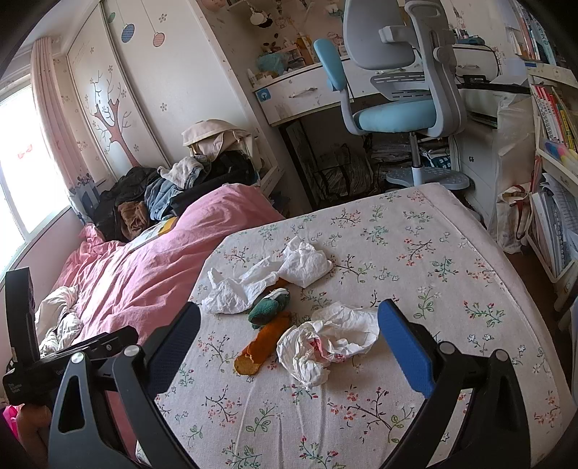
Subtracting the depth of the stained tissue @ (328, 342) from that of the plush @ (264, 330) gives 43 mm.
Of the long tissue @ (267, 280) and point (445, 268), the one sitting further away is the long tissue @ (267, 280).
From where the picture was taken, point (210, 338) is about 290 mm away.
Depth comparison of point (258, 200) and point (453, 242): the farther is point (258, 200).
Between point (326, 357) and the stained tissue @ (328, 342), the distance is 15 mm.
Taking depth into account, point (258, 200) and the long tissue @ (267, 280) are 419 mm apart.
